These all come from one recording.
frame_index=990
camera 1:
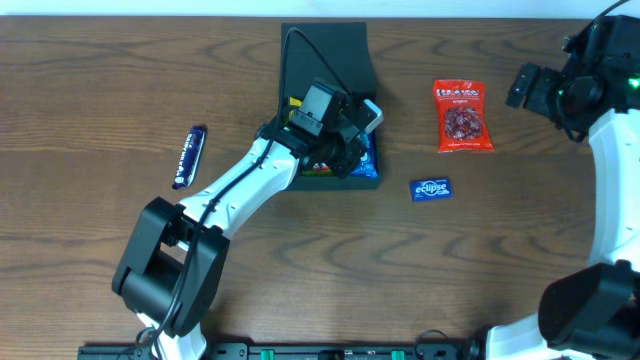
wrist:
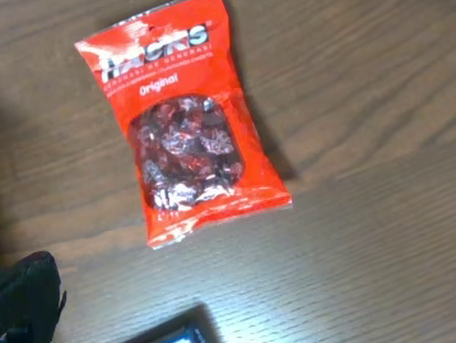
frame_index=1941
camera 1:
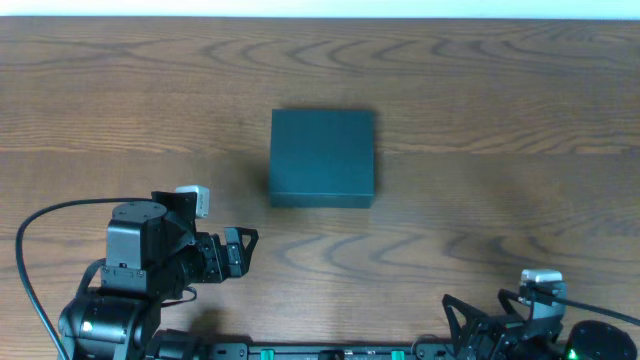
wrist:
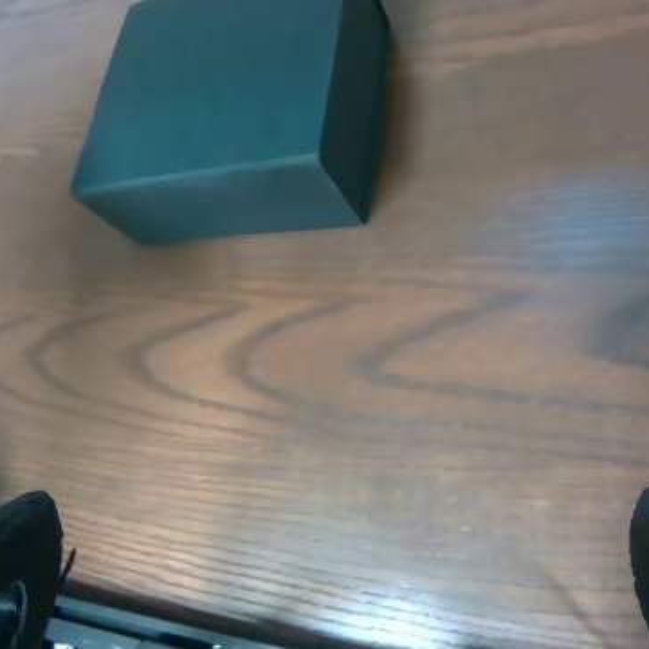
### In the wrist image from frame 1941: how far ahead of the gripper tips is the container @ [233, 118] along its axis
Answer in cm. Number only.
32.4

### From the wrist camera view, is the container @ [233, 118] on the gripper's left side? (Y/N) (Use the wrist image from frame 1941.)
Y

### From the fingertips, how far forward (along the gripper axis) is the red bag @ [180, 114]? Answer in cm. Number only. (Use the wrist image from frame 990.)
20.0

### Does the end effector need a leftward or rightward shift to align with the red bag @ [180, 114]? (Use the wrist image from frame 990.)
left

